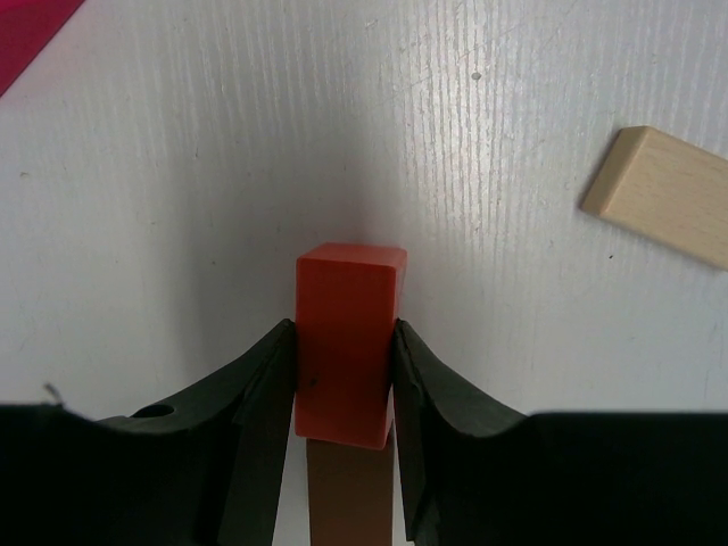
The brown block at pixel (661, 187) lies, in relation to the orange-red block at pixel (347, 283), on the right side of it in the image.
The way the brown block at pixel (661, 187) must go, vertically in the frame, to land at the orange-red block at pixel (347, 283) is down.
